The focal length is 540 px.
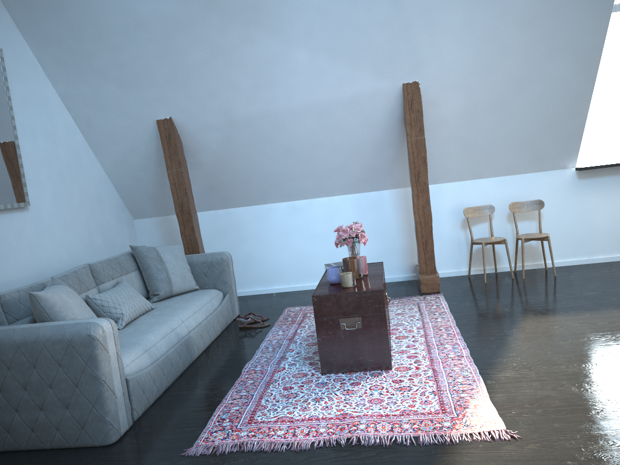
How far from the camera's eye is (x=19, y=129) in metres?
4.16

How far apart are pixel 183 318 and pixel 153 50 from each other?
220 centimetres

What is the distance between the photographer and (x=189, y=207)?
5080 mm

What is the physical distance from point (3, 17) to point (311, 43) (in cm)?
237

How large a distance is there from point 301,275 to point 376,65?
2311mm

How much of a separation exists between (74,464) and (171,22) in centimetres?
321

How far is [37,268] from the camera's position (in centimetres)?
420

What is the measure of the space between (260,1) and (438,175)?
2.38 m

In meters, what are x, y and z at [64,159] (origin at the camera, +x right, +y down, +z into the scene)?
(-2.15, -0.64, 4.71)

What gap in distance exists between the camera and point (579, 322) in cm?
360

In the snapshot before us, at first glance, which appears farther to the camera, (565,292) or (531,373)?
(565,292)

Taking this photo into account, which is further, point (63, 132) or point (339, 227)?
point (63, 132)

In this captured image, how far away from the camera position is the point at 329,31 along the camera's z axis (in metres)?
4.23

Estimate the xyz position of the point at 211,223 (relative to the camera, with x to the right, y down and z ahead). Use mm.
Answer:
(-1055, -94, 5755)

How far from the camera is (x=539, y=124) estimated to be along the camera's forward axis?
484 centimetres

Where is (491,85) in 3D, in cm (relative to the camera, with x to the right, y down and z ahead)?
(154, -125, 455)

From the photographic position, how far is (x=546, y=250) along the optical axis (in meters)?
5.33

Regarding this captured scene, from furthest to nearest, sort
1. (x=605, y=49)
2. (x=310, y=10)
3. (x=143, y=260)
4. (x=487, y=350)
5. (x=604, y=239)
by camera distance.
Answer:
1. (x=605, y=49)
2. (x=604, y=239)
3. (x=143, y=260)
4. (x=310, y=10)
5. (x=487, y=350)

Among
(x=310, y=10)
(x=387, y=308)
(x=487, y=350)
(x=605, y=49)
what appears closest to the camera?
(x=487, y=350)

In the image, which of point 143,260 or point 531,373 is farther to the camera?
point 143,260

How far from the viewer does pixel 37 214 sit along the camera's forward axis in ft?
14.0

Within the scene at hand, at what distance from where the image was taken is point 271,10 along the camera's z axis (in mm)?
4117

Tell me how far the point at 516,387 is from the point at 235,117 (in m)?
3.28
